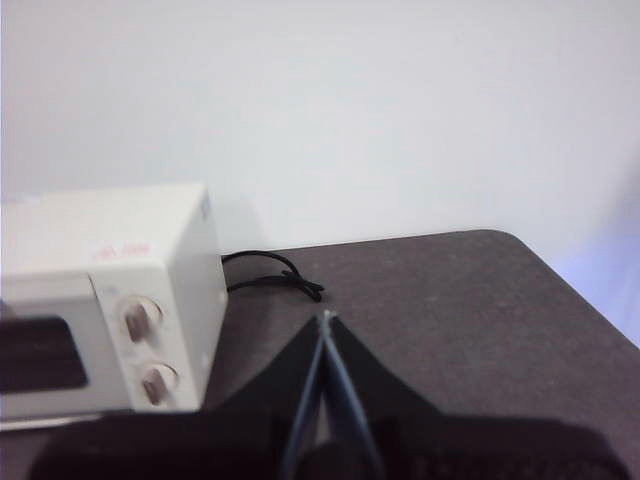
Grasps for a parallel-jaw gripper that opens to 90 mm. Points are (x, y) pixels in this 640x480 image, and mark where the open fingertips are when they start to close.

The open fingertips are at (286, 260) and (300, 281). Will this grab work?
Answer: Yes

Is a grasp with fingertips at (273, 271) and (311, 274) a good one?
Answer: No

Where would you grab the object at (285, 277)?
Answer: [[245, 269], [273, 261]]

